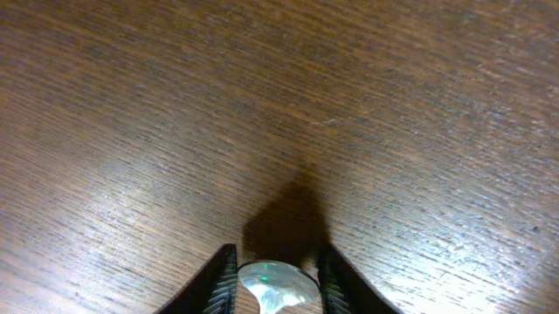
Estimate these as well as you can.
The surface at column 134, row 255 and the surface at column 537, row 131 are 5.4 in apart.
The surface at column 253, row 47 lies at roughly 3.0 in from the camera.
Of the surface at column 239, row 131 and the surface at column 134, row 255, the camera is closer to the surface at column 239, row 131.
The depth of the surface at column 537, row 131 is 2.9 in.
